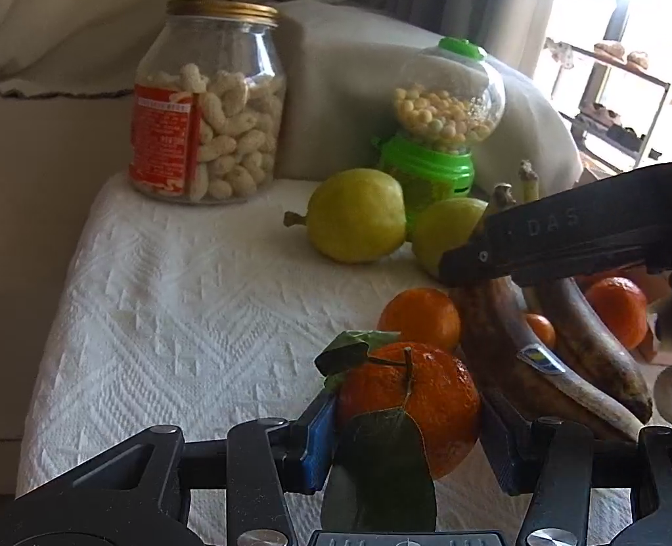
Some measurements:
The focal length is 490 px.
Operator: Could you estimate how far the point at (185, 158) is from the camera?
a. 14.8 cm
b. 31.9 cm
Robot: b
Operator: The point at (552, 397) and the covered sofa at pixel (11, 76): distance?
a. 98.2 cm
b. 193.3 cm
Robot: a
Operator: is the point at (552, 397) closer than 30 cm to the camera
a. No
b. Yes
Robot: b
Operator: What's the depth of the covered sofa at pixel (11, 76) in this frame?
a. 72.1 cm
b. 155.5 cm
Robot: a
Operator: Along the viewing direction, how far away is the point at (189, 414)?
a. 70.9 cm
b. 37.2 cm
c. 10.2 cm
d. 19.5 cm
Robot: d
